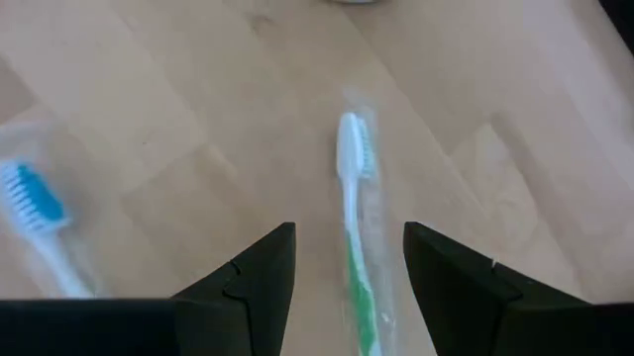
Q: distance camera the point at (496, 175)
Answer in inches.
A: Roughly 7.1 in from the viewpoint.
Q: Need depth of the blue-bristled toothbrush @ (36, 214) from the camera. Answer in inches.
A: Its depth is about 4.8 in.
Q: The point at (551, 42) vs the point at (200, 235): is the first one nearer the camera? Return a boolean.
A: False
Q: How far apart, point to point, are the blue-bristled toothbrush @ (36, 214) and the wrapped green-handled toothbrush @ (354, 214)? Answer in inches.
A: approx 5.2 in
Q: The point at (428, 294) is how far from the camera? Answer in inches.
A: 3.4 in, roughly.
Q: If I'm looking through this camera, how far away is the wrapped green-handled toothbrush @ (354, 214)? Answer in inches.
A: Depth: 6.2 in.
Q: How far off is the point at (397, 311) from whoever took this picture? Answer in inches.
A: The camera is 6.3 in from the point at (397, 311).
